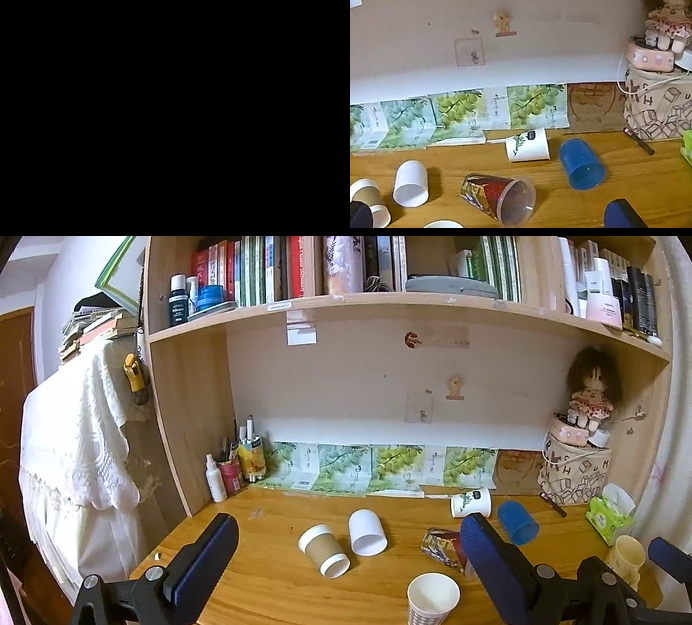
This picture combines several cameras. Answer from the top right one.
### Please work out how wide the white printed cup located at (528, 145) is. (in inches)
2.4 inches

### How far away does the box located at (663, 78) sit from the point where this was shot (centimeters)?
51.0 centimeters

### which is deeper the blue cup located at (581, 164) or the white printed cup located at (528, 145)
the white printed cup

